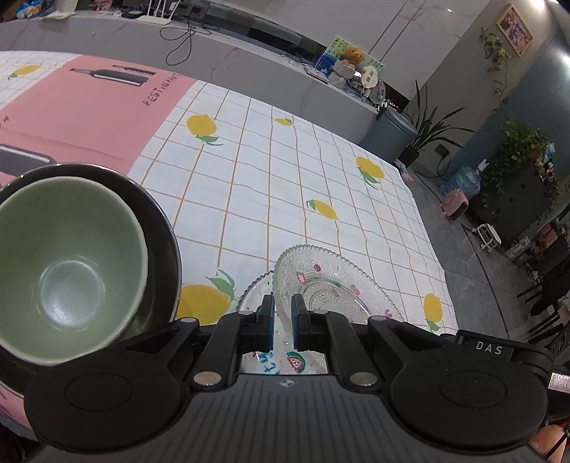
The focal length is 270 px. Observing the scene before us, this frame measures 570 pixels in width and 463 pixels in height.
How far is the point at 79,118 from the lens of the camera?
0.253 m

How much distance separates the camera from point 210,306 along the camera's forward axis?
0.697 feet

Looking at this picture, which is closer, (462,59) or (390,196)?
(390,196)

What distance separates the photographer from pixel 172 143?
0.309 m

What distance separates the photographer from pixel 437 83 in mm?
1502

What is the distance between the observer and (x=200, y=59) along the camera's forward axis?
116.3 cm

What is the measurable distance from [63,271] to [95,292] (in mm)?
27

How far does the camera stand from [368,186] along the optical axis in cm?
49.2

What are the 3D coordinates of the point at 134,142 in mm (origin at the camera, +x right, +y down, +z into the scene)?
(-190, -120, 279)

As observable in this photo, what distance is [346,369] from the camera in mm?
63

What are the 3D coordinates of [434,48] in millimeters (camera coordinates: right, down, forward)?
(1042, -1334, 1291)

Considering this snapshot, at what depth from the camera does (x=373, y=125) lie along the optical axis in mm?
1493

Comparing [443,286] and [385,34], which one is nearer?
[443,286]

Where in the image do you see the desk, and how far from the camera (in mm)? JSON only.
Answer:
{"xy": [285, 185], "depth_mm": 363}

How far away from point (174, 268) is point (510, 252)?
3.910 m

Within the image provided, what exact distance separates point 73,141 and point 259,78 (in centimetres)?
133.0

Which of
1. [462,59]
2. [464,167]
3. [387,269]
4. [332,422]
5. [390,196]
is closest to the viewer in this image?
[332,422]

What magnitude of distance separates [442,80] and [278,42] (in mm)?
1234
